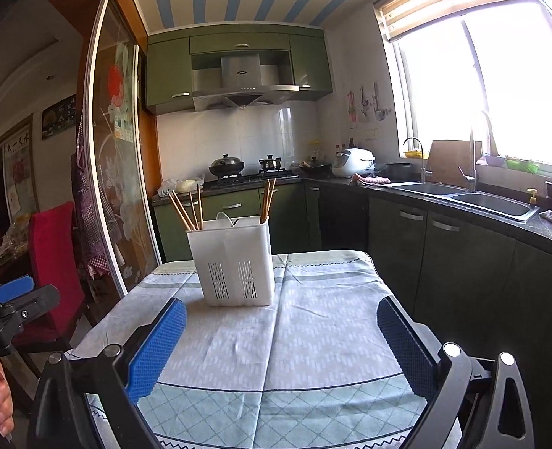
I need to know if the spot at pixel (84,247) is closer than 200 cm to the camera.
Yes.

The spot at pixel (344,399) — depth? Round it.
Approximately 21 cm.

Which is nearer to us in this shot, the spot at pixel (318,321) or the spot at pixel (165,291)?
The spot at pixel (318,321).

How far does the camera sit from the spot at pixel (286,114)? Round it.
Approximately 236 cm.

